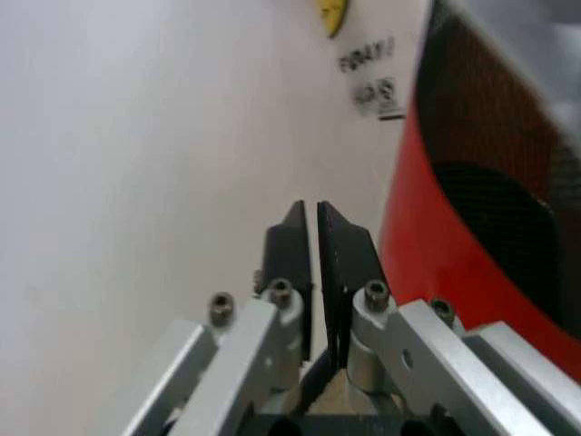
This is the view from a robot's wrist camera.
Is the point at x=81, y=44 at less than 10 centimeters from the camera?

no

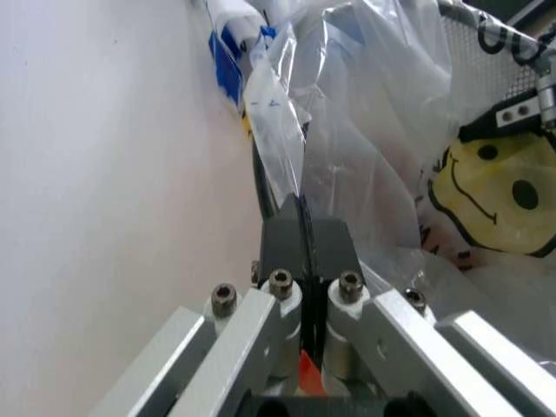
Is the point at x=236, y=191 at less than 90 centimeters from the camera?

yes

